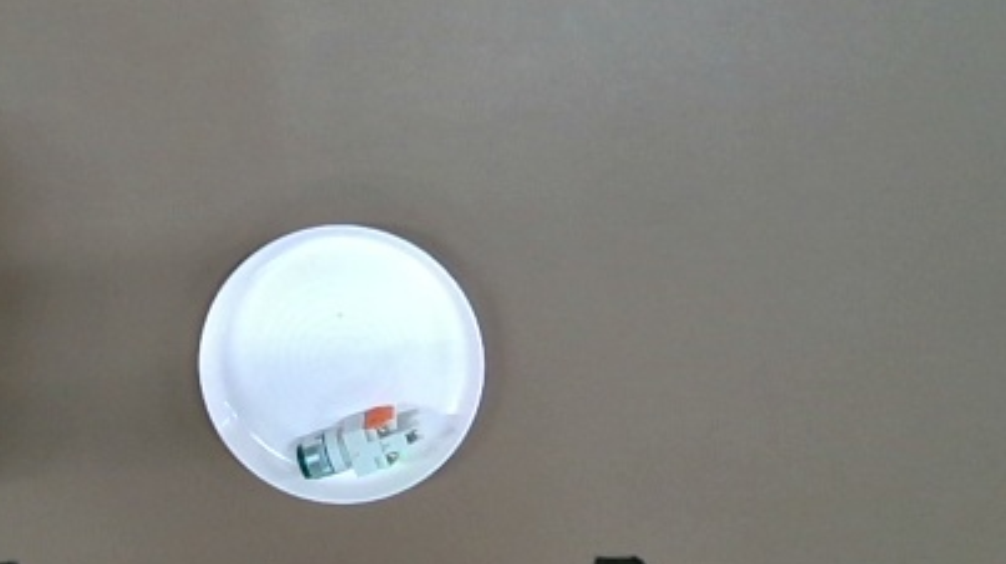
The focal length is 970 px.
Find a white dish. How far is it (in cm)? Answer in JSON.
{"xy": [343, 320], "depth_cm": 63.3}
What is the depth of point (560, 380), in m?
0.64
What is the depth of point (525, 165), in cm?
62.4
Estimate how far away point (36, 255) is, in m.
0.64
